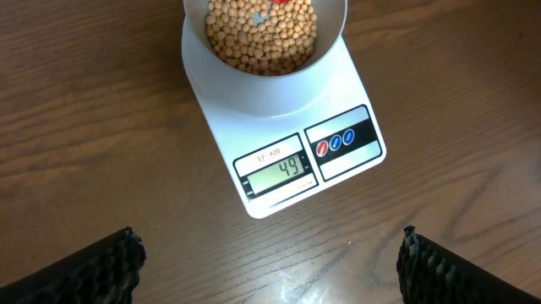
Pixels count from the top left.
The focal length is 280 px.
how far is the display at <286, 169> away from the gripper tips 167 millimeters
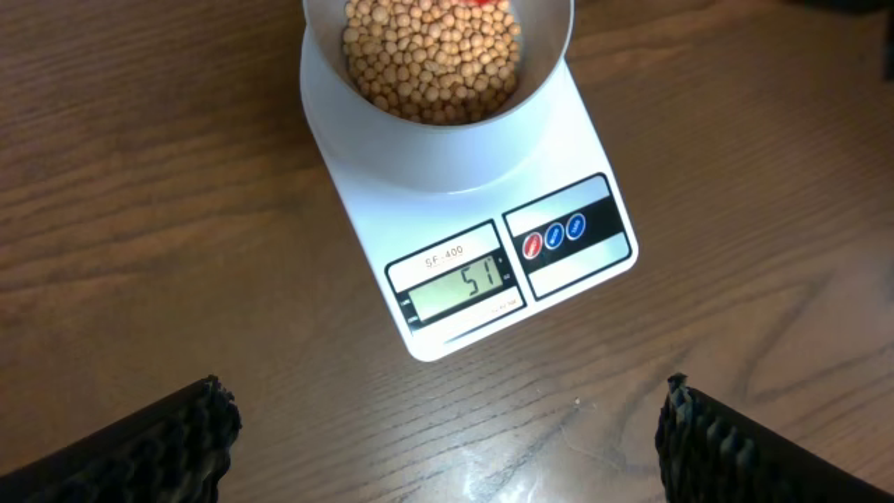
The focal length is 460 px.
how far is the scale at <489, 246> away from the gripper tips 170 millimeters
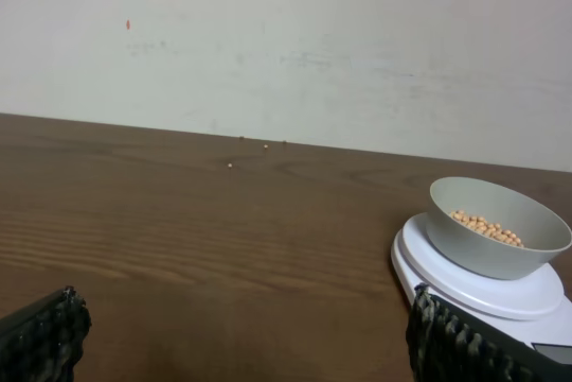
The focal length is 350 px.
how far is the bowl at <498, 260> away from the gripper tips 285 millimeters
